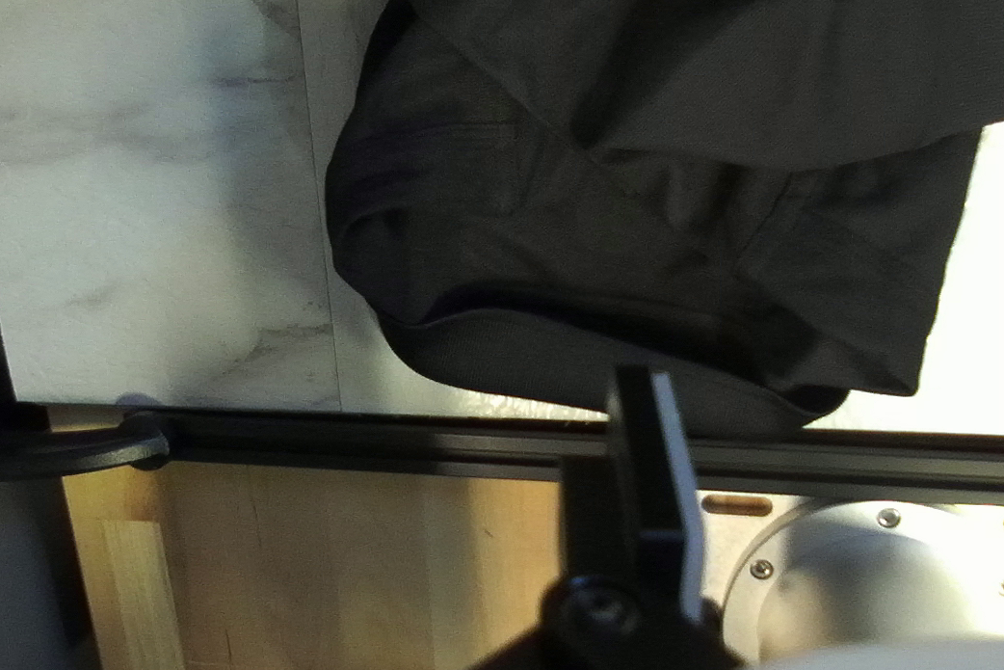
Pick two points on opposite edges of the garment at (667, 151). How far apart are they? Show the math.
Real size ≈ 21.5 cm
Edges: (335, 151), (974, 151)
Size in the image = 974 - 335 = 639 px
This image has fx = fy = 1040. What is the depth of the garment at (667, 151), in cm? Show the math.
Distance from the camera = focal length · real size / size in the image = 1040 · 21.5 / 639 = 35.0 cm
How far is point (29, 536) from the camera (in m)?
0.540
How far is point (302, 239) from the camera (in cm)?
42.9
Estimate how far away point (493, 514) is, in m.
0.470
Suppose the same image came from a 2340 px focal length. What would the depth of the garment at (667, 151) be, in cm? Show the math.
Distance from the camera = focal length · real size / size in the image = 2340 · 21.5 / 639 = 78.7 cm
